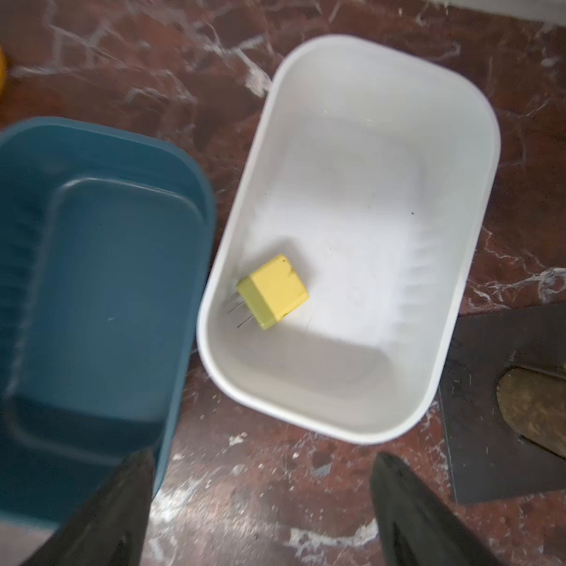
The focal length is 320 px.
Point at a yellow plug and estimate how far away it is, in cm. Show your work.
Location: (271, 289)
Opposite edges: (249, 308), (297, 275)
Size in the image = sqrt((297 - 249)^2 + (308 - 275)^2) = 58 px
Physical size: about 4.5 cm
Distance = focal length * physical size / size in the image = 320 * 4.5 / 58 = 24.8 cm
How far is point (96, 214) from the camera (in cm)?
27.3
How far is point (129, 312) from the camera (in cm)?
27.0
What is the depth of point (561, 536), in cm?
27.0
